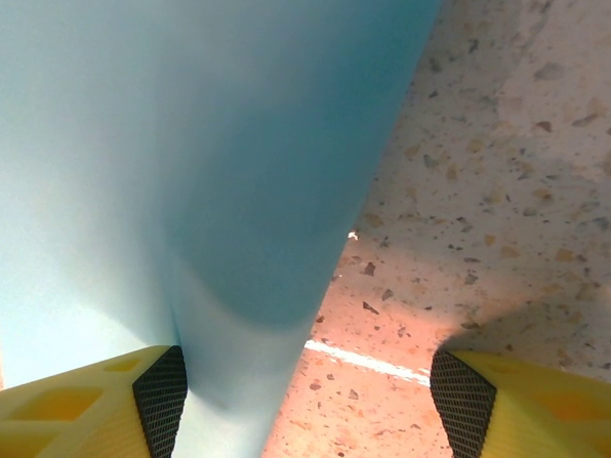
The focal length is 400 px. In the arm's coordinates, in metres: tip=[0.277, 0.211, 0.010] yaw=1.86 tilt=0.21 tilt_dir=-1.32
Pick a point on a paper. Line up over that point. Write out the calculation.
Paper: at (182, 120)
Going straight down, the gripper lands at: (316, 351)
Offset right in the picture ≈ -0.024 m
Offset up in the picture ≈ 0.055 m
Picture right, in the arm's axes = (cos(yaw), sin(yaw)) = (cos(1.86), sin(1.86)) = (-0.285, 0.958)
Picture up, in the arm's axes = (-sin(yaw), cos(yaw)) = (-0.958, -0.285)
Move = offset right × picture right + offset up × picture up = -0.024 × (-0.285, 0.958) + 0.055 × (-0.958, -0.285) = (-0.046, -0.039) m
Goal = tip + move = (0.277, 0.211) + (-0.046, -0.039) = (0.231, 0.172) m
Length of the move = √((-0.046)² + (-0.039)²) = 0.060 m
Already lined up (within 0.02 m)? 0.060 ≥ 0.02, so no
